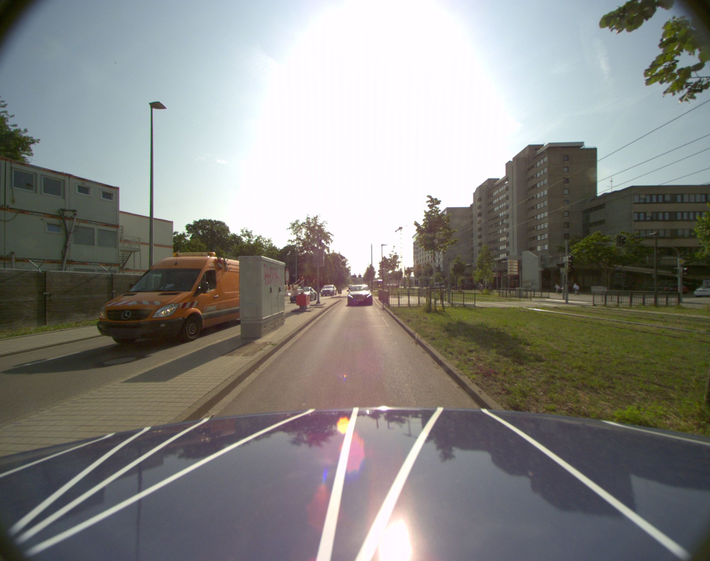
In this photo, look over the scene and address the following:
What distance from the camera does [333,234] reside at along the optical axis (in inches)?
2877

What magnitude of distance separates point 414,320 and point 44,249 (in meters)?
22.2

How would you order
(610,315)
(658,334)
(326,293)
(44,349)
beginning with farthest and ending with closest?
(326,293)
(610,315)
(658,334)
(44,349)

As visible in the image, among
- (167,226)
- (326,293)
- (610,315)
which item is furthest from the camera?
(326,293)

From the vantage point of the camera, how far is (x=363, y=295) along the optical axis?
720 inches

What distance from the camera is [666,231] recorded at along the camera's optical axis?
164 feet

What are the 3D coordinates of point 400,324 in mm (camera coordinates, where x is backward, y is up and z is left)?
(-8832, -1449, -1560)

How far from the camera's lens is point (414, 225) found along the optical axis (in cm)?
1174

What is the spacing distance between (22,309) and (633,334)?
19.9 m

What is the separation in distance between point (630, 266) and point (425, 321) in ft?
184

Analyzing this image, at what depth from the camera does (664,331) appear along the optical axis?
7.97m

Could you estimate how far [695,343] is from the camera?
21.6ft

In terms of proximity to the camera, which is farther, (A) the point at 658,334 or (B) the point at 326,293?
(B) the point at 326,293

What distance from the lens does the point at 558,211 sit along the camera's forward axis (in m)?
61.5

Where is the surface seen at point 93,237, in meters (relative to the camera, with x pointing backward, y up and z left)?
(-17.08, 3.15, 17.99)

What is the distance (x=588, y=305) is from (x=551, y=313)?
806 cm

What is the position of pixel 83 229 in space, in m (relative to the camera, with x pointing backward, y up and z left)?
(-16.67, 3.57, 18.21)

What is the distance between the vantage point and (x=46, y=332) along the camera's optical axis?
343 inches

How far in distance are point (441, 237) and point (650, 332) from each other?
751cm

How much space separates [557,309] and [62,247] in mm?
30682

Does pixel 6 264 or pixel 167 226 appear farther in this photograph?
pixel 167 226

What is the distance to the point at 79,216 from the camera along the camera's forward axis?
649 inches

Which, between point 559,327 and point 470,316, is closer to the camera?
point 559,327
